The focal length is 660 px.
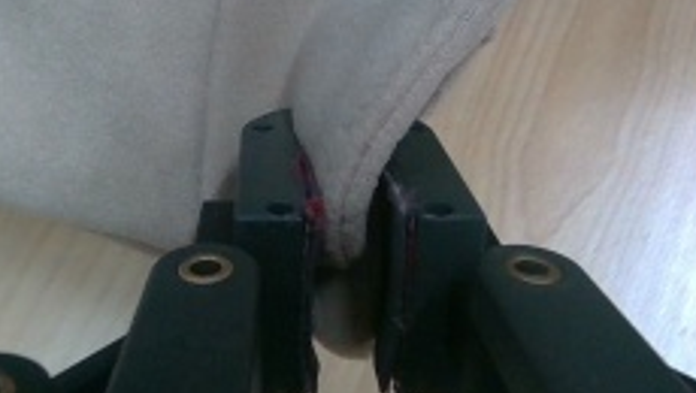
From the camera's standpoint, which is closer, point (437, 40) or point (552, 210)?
point (437, 40)

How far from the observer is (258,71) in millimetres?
103

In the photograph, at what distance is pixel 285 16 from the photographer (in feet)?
0.33

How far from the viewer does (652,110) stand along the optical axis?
19.0 cm

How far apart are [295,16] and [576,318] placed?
0.06m

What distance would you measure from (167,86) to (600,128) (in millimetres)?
131

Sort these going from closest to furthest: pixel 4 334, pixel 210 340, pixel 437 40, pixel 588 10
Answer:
pixel 210 340 → pixel 437 40 → pixel 4 334 → pixel 588 10

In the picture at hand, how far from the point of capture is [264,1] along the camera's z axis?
0.10m

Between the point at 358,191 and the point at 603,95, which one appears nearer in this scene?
the point at 358,191

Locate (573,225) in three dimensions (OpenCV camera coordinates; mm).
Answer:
(58, 7, 181)

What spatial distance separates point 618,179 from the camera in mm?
184

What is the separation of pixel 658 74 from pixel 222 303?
16.8 centimetres

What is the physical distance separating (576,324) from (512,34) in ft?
0.49

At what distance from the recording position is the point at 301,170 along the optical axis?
87 mm

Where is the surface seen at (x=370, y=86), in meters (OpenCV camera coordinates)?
(0.003, -0.015, 0.088)

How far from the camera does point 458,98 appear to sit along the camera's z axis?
0.20 m

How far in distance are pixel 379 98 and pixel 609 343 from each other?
1.56 inches

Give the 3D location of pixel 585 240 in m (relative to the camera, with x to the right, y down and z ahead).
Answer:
(0.060, 0.011, 0.179)

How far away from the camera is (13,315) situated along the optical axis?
0.18 metres

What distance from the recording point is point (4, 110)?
0.337 feet

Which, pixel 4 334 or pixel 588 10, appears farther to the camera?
pixel 588 10

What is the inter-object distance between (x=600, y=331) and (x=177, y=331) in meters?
0.04

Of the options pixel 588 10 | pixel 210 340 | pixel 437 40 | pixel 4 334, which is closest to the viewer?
pixel 210 340
